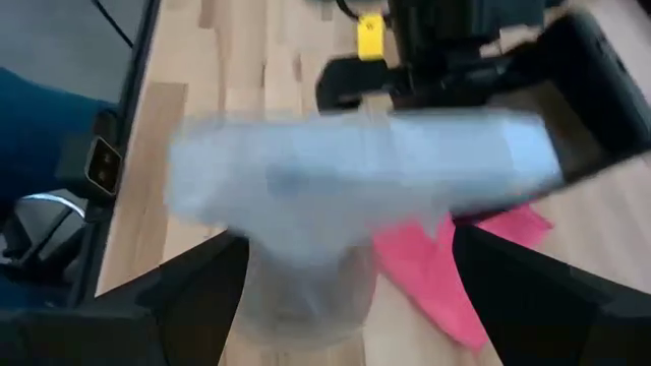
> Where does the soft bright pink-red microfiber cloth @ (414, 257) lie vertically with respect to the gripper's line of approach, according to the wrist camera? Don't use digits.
five inches down
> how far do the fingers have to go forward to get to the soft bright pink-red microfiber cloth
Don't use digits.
seven inches
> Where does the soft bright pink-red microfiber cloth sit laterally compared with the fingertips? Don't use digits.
three inches to the right
